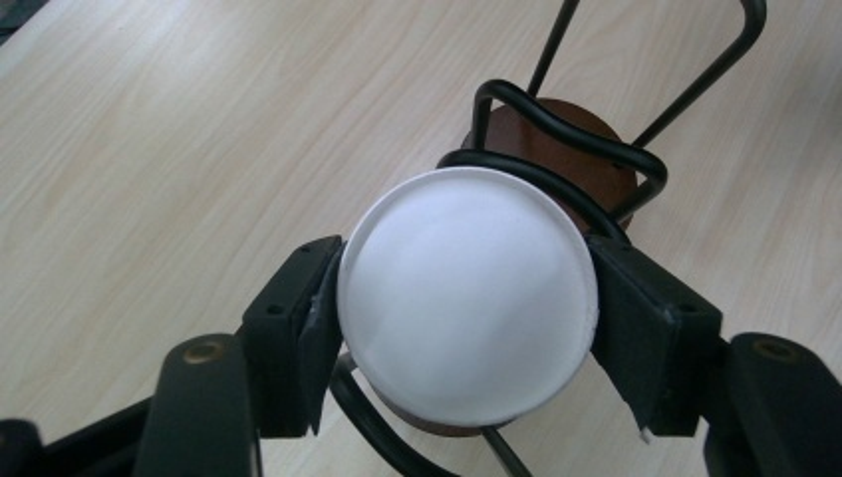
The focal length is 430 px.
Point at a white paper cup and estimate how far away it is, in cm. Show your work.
Location: (465, 301)
Opposite edges: (409, 181), (525, 412)
Apparent size = √((525 − 409)² + (412 − 181)²) = 258 px
Actual size ≈ 5.1 cm
Depth = focal length × actual size / apparent size = 430 × 5.1 / 258 = 8.5 cm
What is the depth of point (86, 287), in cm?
25.0
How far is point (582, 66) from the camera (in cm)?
28.4
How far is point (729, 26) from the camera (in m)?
0.290
